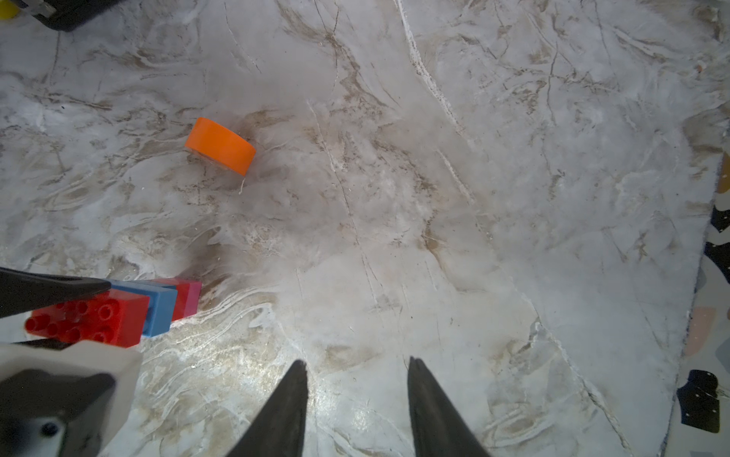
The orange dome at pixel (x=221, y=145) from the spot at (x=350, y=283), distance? Somewhere around 18.5 cm.
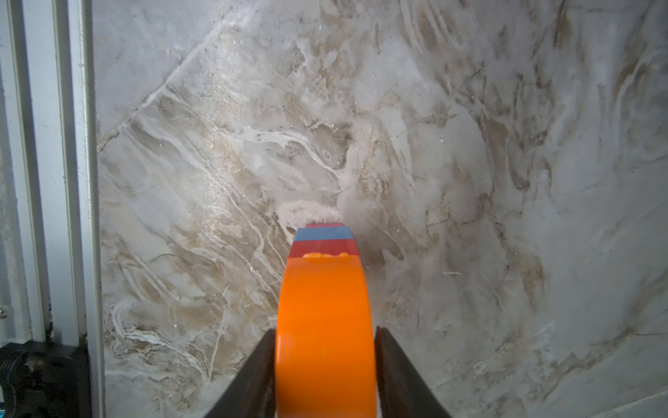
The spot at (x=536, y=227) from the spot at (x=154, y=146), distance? Somewhere around 32.3 cm.
